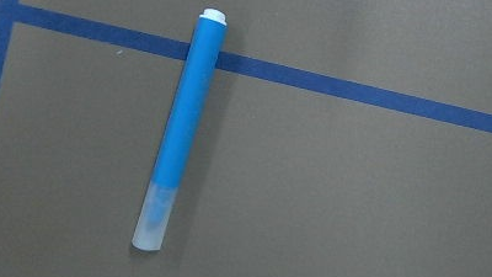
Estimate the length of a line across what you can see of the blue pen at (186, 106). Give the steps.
Physical span ~ 13.4 cm
Opposite edges: (144, 249), (216, 9)
Apparent span = sqrt((216 - 144)**2 + (249 - 9)**2) = 251 px
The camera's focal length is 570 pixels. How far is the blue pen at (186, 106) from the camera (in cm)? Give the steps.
Depth = focal length * physical span / apparent span = 570 * 13.4 / 251 = 30.4 cm
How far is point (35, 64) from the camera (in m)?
0.310
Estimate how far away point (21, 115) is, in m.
0.311
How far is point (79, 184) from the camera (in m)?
0.313
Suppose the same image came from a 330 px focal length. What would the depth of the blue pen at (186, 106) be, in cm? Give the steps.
Depth = focal length * physical span / apparent span = 330 * 13.4 / 251 = 17.6 cm
